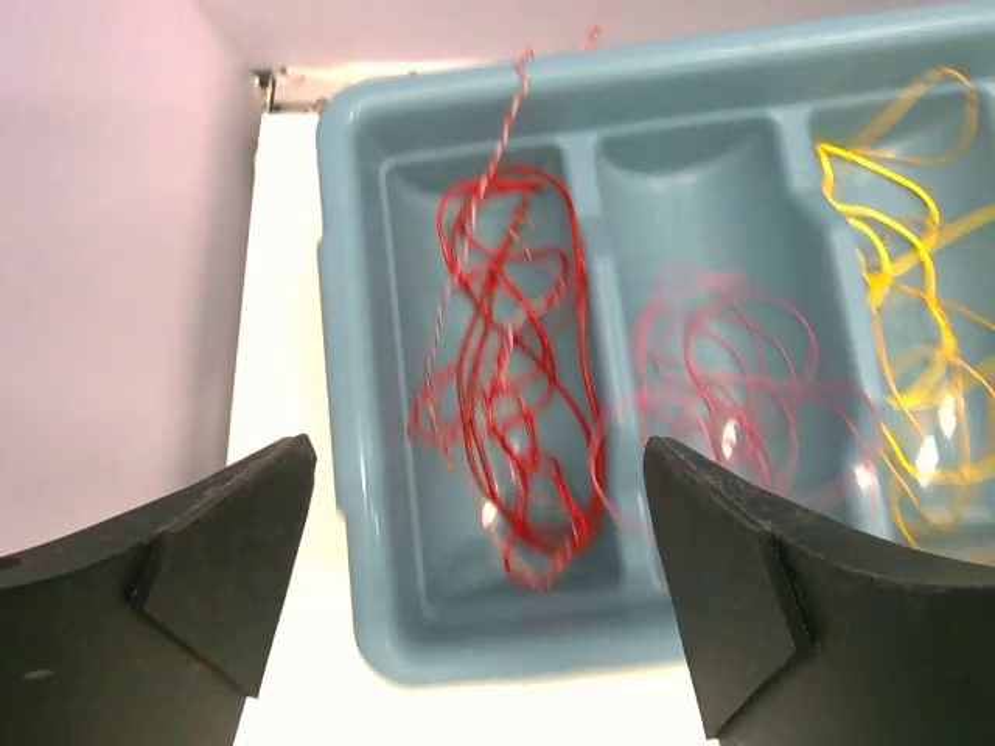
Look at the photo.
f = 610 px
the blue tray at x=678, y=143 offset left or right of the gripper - 10.2 cm right
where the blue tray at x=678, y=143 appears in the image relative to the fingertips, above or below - above
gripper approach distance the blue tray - 22.5 cm
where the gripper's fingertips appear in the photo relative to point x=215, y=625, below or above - above
